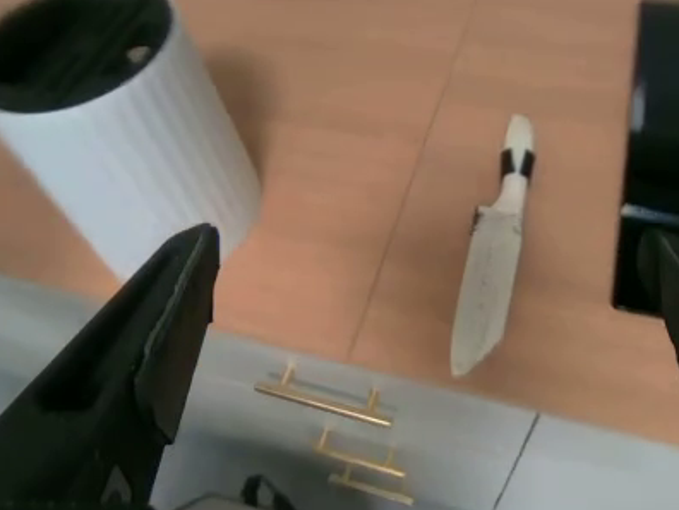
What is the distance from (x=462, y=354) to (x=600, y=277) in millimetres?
138

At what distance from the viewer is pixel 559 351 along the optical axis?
1.410 ft

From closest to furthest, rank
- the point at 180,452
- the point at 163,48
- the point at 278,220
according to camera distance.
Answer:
the point at 163,48
the point at 278,220
the point at 180,452

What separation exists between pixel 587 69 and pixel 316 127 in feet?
0.96

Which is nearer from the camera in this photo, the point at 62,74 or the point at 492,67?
the point at 62,74

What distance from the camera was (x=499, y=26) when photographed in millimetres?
630

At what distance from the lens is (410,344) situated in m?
0.45

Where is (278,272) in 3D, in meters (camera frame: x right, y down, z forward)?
(-0.053, 0.015, 0.511)

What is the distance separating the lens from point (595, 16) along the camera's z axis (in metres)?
0.61

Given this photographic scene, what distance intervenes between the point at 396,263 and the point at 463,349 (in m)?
0.10

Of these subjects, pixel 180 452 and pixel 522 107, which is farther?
pixel 180 452

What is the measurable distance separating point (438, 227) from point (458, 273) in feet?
0.17

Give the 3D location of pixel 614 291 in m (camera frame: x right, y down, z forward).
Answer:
(0.227, 0.030, 0.444)

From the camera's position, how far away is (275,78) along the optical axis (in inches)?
25.36

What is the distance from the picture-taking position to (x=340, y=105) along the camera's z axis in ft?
1.99

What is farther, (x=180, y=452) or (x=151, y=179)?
(x=180, y=452)

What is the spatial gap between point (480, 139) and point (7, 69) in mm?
394

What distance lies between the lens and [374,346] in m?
0.46

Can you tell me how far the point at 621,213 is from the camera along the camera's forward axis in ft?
1.58

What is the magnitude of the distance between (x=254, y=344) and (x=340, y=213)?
0.470 ft

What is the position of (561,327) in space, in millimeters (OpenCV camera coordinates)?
(180, 58, 439)

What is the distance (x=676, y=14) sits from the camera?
0.59 meters

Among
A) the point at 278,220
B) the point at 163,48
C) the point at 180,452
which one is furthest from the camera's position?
the point at 180,452
